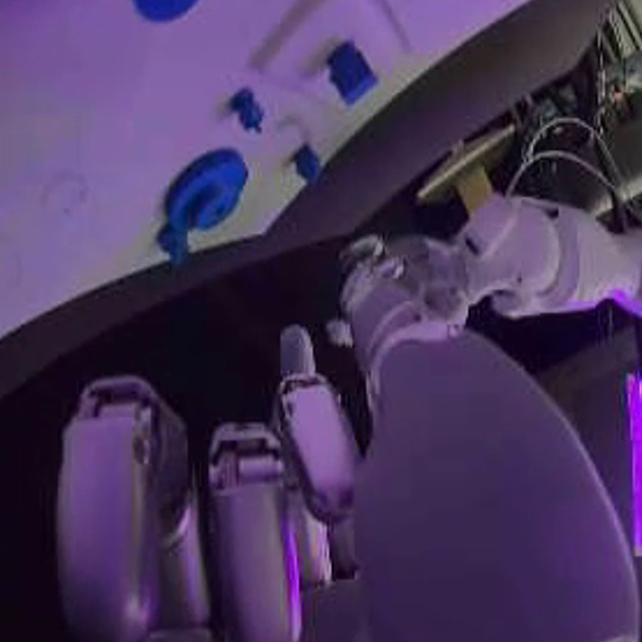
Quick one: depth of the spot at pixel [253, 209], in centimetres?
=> 31.5 cm.
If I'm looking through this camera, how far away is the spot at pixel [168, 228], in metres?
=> 0.223 m.
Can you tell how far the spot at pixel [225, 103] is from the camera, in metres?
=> 0.163 m.
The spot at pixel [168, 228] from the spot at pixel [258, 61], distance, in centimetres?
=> 12.0 cm.
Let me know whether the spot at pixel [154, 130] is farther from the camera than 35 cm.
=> No.
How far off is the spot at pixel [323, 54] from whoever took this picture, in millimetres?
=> 163 mm.
